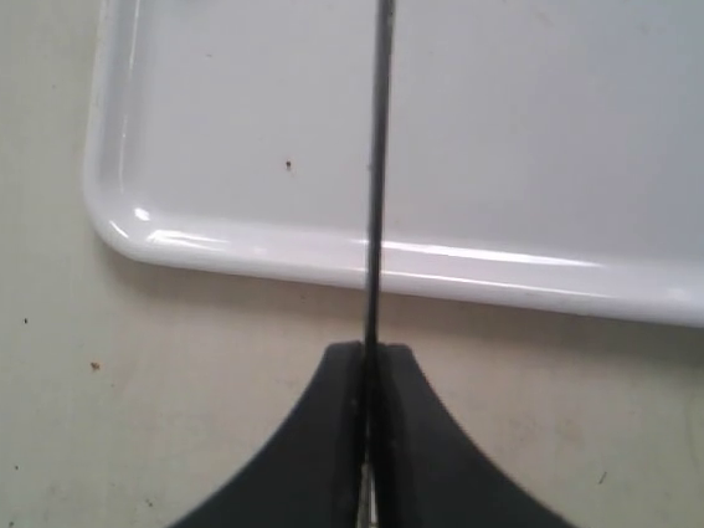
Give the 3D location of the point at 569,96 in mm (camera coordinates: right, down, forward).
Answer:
(71, -55, 196)

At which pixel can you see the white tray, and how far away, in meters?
(281, 242), 0.216 meters

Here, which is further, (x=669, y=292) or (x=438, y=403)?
(x=669, y=292)

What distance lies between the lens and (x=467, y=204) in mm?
204

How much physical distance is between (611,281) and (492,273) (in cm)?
3.6

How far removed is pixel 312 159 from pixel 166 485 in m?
0.129

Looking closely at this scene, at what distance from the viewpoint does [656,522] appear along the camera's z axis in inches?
7.61

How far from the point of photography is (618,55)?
0.632 ft

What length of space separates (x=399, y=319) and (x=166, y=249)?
0.087 meters

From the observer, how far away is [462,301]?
0.677ft

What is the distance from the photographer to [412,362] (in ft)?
0.355

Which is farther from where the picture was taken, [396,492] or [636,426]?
[636,426]

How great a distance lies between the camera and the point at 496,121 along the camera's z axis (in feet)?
0.662

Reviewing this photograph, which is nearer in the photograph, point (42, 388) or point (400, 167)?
point (400, 167)

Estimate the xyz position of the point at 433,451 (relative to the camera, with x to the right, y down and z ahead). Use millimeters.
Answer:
(11, 24, 81)

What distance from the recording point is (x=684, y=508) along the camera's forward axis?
0.628 ft

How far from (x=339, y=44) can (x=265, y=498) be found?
0.177 meters

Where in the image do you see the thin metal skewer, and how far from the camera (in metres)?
(376, 143), 0.208 metres

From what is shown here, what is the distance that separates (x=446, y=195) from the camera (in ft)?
0.675
